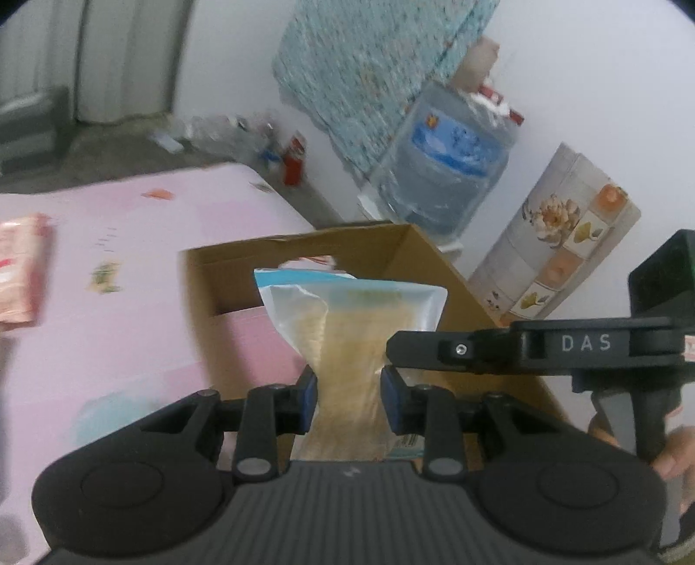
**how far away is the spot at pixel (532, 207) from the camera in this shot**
The depth is 58.0 centimetres.

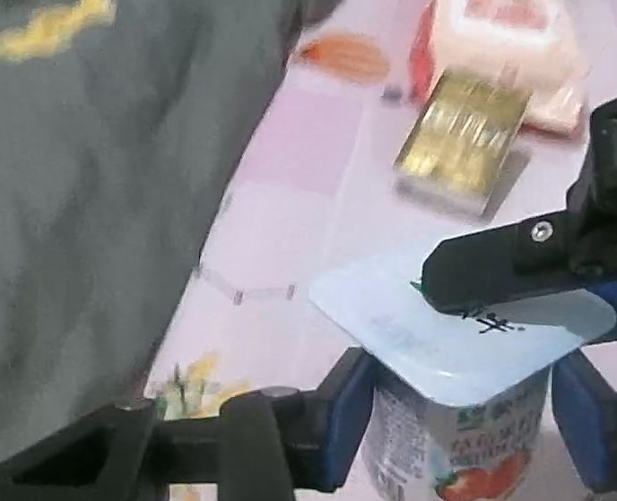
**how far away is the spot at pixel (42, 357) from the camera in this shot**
The depth is 24.7 centimetres.

